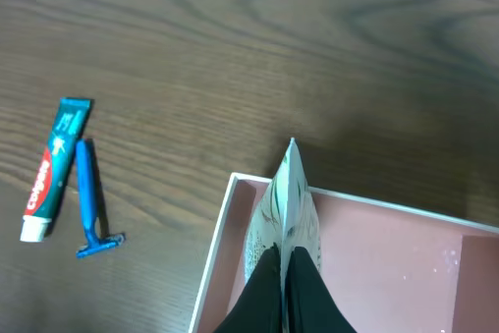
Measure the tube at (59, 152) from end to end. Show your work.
Physical span: about 14.6 cm
Endpoints: (30, 241), (77, 99)
Span in pixels = sqrt((77 - 30)^2 + (241 - 99)^2) = 150 px
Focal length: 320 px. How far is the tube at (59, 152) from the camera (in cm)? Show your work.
Depth = focal length * physical span / span in pixels = 320 * 14.6 / 150 = 31.1 cm
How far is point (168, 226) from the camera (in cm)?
30.1
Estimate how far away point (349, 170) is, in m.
0.297
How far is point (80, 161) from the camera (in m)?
0.309
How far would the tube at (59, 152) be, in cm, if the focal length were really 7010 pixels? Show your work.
Depth = focal length * physical span / span in pixels = 7010 * 14.6 / 150 = 682.3 cm
